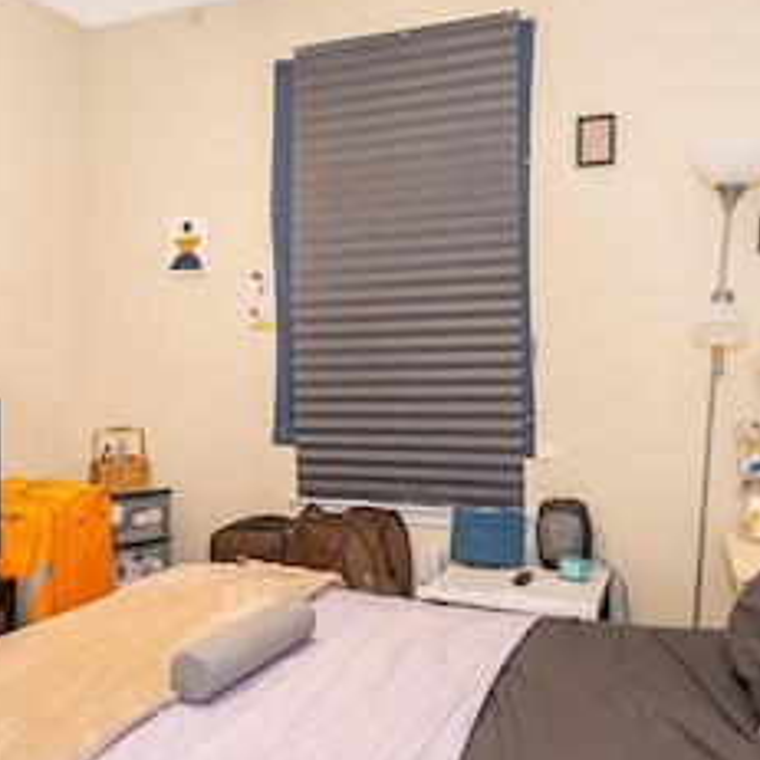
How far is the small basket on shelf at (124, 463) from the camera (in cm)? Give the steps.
Endpoints: (120, 425), (120, 493)
Physical span ~ 31.8 cm
Span in pixels = 493 - 425 = 68 px
Focal length ~ 850 px
Depth = focal length * physical span / span in pixels = 850 * 31.8 / 68 = 397.5 cm
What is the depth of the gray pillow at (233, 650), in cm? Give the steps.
Endpoints: (170, 688), (315, 610)
Physical span ~ 35.0 cm
Span in pixels = sqrt((315 - 170)**2 + (688 - 610)**2) = 165 px
Depth = focal length * physical span / span in pixels = 850 * 35.0 / 165 = 180.3 cm
